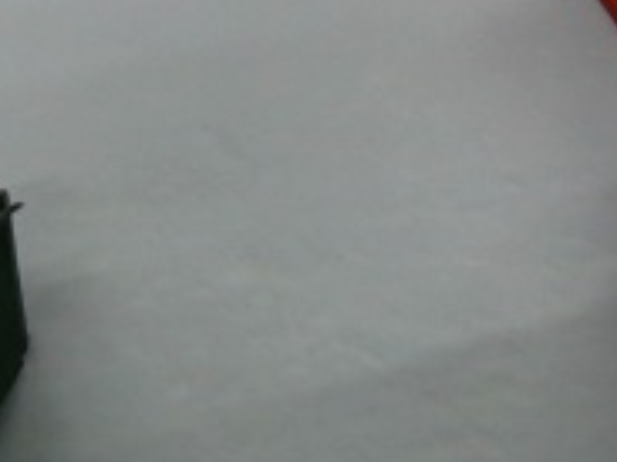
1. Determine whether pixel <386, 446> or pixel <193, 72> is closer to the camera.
Pixel <386, 446>
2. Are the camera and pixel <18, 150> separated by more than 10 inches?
No
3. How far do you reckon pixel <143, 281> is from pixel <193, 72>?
About 1.4 inches
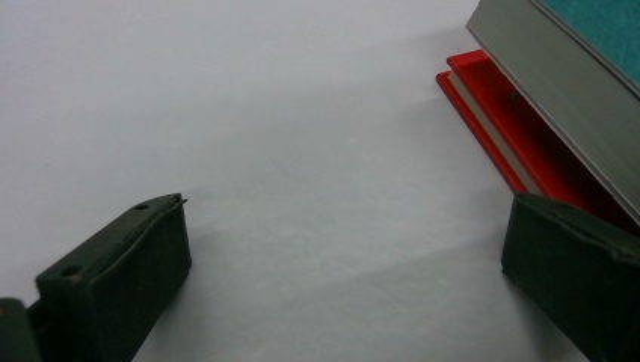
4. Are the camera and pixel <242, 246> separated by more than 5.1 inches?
No
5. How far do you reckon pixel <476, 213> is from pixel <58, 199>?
About 5.3 inches
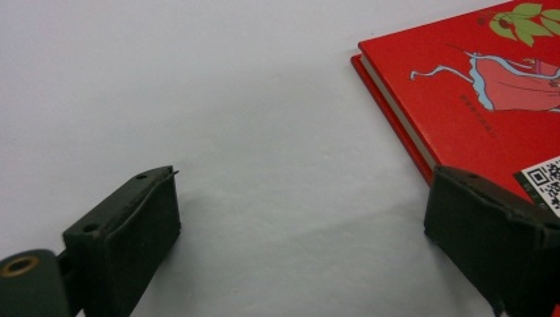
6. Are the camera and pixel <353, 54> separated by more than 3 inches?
Yes
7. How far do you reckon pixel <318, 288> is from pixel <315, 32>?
About 4.5 inches
